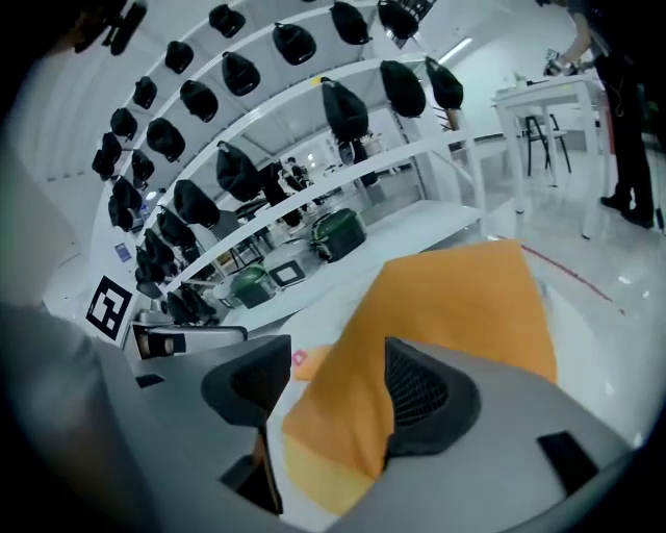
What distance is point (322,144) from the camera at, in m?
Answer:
4.339 meters
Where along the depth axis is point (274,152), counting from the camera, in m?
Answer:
0.952 meters
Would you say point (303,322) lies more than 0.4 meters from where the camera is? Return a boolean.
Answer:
True
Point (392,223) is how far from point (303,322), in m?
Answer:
0.900 meters
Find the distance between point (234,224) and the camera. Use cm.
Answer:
173.6 centimeters
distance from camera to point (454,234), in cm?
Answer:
74.2 centimeters
